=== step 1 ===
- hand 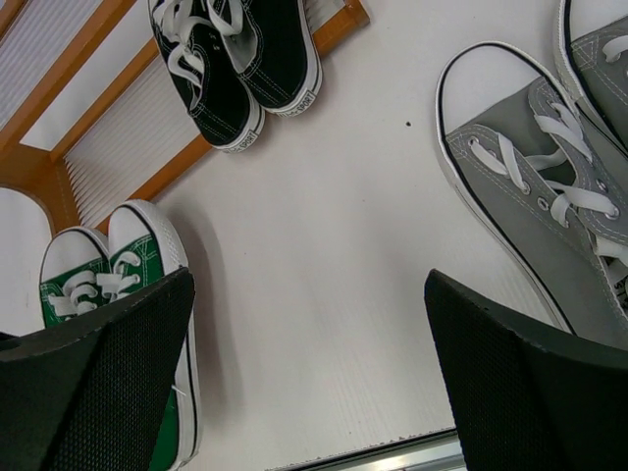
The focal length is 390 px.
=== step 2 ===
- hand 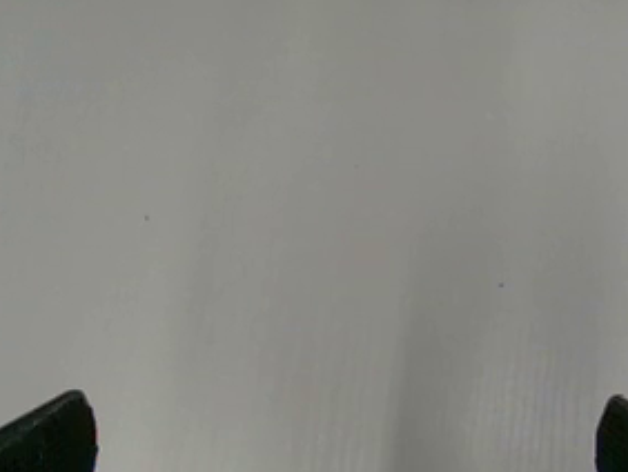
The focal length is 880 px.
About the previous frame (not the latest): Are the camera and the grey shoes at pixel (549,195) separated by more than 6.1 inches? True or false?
true
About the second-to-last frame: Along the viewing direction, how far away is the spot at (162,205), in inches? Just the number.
18.7
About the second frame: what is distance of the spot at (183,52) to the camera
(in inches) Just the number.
14.2
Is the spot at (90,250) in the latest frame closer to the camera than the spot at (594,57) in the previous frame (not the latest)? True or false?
false
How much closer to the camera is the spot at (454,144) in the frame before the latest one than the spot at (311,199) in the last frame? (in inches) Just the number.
1.8
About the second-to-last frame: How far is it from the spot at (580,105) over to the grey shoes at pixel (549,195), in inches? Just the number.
3.4
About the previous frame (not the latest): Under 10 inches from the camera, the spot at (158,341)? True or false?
true
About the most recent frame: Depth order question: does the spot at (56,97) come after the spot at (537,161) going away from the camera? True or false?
true
